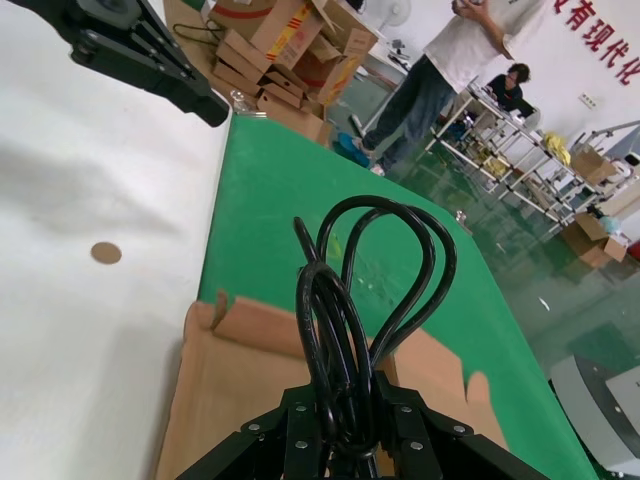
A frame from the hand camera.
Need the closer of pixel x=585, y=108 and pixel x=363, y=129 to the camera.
pixel x=363, y=129
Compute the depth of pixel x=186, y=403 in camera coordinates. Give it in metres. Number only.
0.29
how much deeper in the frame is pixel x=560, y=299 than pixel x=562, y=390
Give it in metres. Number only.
1.38
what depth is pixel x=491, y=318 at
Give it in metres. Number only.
0.70
